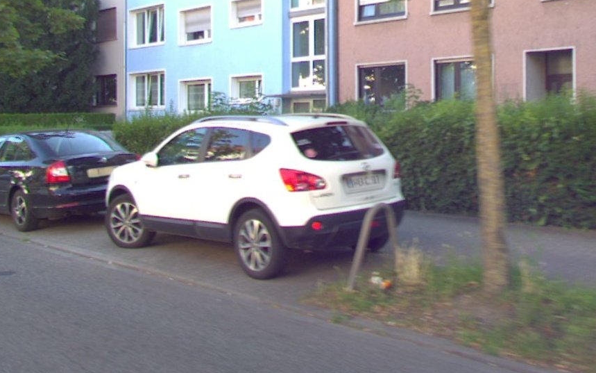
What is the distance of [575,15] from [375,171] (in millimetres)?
11559

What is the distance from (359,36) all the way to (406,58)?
2.02 m

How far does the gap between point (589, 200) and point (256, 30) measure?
17.8 meters

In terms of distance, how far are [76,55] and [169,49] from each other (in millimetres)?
5566

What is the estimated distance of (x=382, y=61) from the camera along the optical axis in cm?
2072

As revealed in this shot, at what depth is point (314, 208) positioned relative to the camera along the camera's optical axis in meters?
6.59

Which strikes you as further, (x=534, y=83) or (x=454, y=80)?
(x=454, y=80)

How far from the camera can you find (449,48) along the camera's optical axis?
1886cm

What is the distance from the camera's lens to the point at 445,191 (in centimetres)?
1053

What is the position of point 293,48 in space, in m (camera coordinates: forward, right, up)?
(24.10, -0.15, 4.72)

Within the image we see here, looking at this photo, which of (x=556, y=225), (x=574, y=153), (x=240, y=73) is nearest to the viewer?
(x=574, y=153)

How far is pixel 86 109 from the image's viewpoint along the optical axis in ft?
105

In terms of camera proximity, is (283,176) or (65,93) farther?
(65,93)

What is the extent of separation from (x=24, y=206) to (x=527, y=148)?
7195 millimetres

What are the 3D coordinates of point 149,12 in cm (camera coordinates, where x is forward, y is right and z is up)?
(3009, -637, 731)

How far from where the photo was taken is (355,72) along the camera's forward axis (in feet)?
70.7

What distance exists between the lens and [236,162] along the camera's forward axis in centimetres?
720

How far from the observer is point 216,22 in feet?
86.8

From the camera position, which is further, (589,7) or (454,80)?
(454,80)

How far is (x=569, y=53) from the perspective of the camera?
1724 centimetres

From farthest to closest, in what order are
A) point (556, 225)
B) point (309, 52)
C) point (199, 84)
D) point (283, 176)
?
point (199, 84) → point (309, 52) → point (556, 225) → point (283, 176)

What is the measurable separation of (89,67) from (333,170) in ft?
90.1

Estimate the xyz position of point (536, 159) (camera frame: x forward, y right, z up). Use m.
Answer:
(9.03, 3.20, 0.34)
